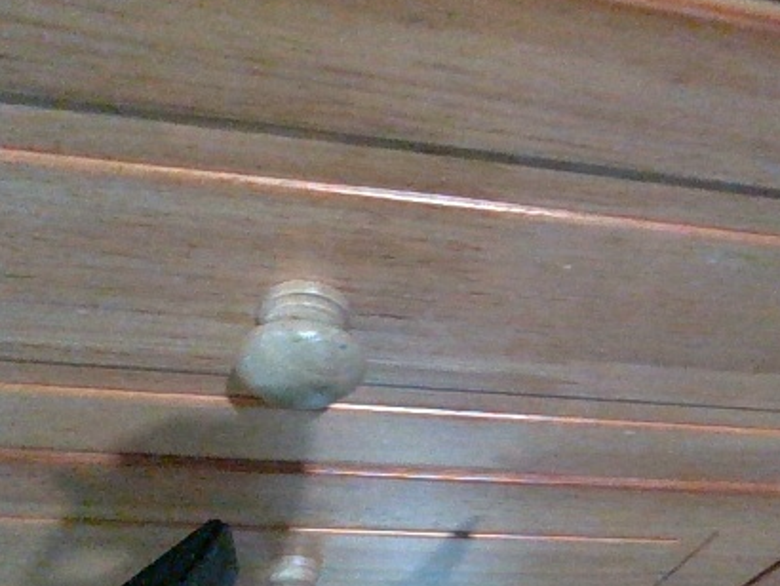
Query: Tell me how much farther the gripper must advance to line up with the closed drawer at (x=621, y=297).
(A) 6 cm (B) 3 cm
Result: (A) 6 cm
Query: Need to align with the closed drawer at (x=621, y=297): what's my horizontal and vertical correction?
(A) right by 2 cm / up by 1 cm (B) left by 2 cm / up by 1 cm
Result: (A) right by 2 cm / up by 1 cm
